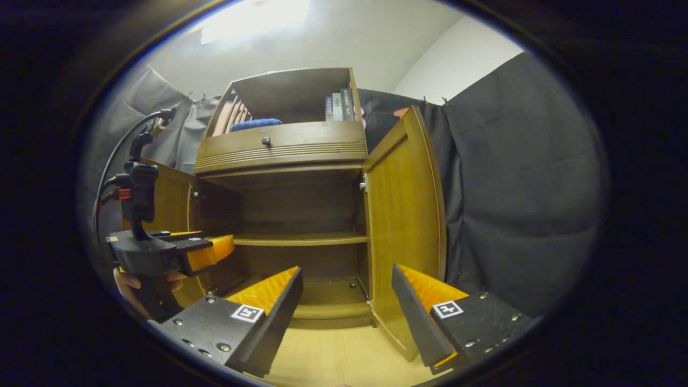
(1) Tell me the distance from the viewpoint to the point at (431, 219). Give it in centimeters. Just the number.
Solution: 18.0
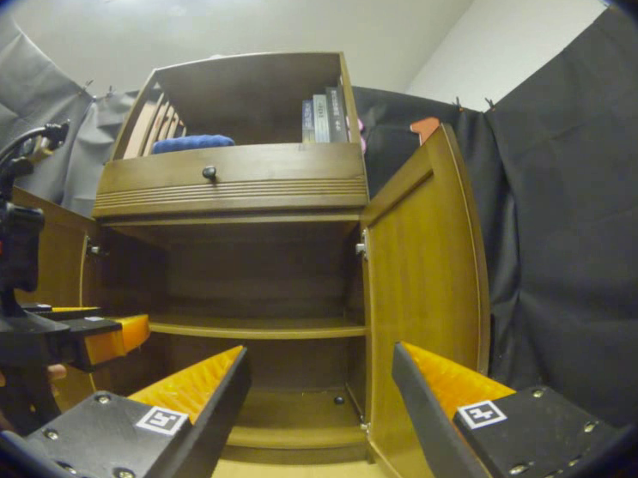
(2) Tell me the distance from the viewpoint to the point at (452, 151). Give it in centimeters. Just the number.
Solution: 19.5
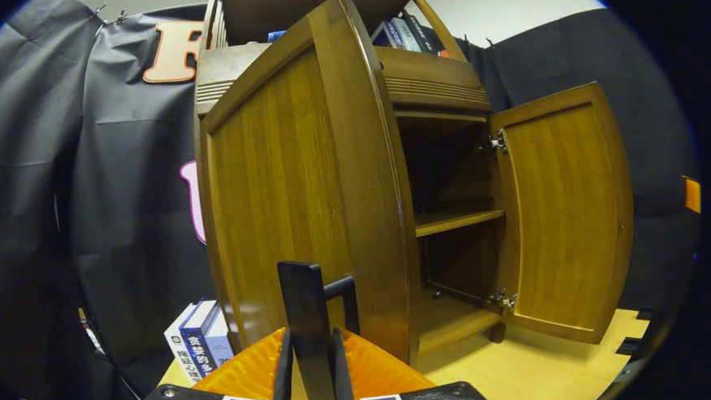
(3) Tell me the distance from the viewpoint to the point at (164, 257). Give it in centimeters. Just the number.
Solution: 50.4
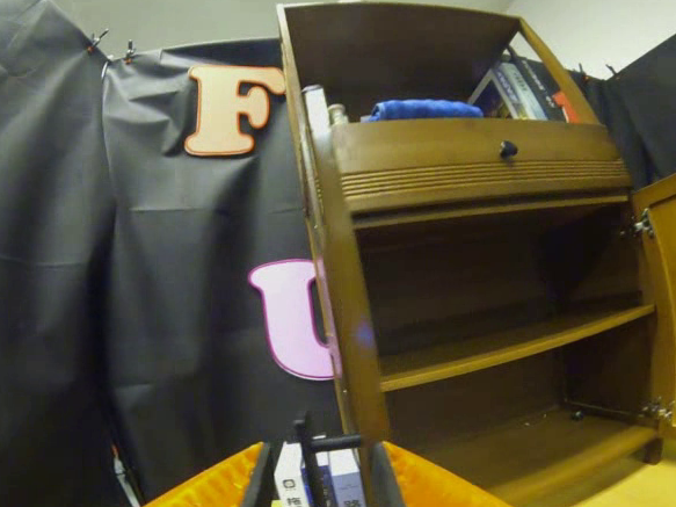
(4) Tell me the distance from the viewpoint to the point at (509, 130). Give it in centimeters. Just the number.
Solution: 48.0
